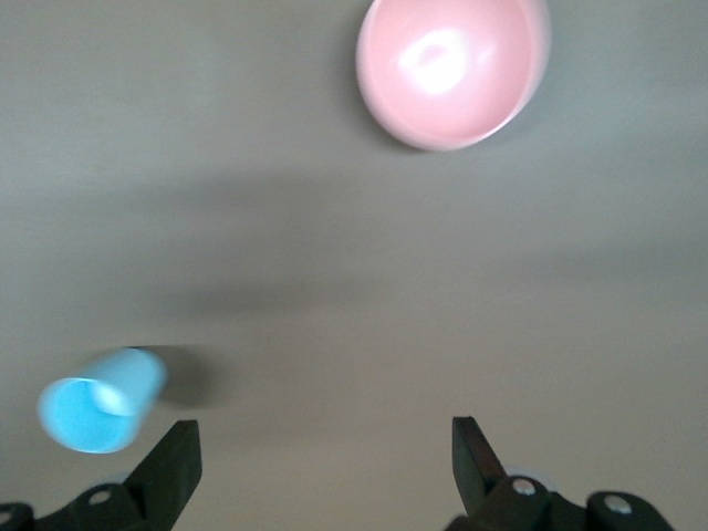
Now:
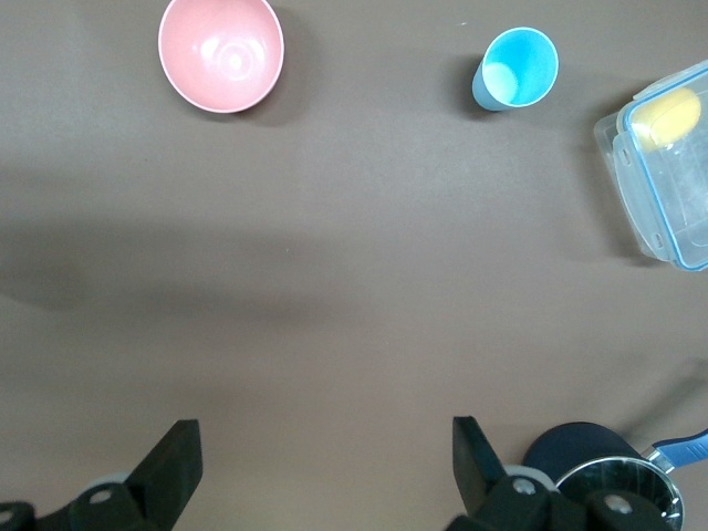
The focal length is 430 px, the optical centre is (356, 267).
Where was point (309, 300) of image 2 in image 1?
[552, 353]
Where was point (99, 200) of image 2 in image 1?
[277, 279]
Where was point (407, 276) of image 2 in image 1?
[678, 305]
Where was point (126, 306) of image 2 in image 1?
[326, 396]
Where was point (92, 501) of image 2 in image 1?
on the gripper
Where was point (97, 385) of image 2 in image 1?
[302, 485]
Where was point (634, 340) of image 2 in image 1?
out of view
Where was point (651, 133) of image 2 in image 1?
out of view
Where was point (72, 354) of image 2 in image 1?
[269, 456]
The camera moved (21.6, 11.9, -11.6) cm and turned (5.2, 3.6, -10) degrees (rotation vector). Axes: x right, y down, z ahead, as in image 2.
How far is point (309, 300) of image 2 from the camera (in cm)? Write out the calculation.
Same point in image 1: (552, 353)
Lens distortion: small
With the camera's turn undone = (552, 353) rotated by (-5.2, -3.6, 10) degrees = (504, 422)
Shift in x = 504 − 309 = 195 px
Pixels from centre = 504 − 356 = 148 px
Depth = (focal length × move right − pixels from centre × move ahead) ÷ shift = (430 × 21.6 − 148 × (-11.6)) ÷ 195 = (9288 − (-1716.8)) ÷ 195 = 11004.8 ÷ 195 = 56.4 cm
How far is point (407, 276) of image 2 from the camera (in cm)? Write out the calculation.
Same point in image 1: (678, 305)
Lens distortion: small
With the camera's turn undone = (678, 305) rotated by (-5.2, -3.6, 10) degrees = (629, 394)
Shift in x = 629 − 407 = 222 px
Pixels from centre = 629 − 356 = 273 px
Depth = (focal length × move right − pixels from centre × move ahead) ÷ shift = (430 × 21.6 − 273 × (-11.6)) ÷ 222 = (9288 − (-3166.8)) ÷ 222 = 12454.8 ÷ 222 = 56.1 cm
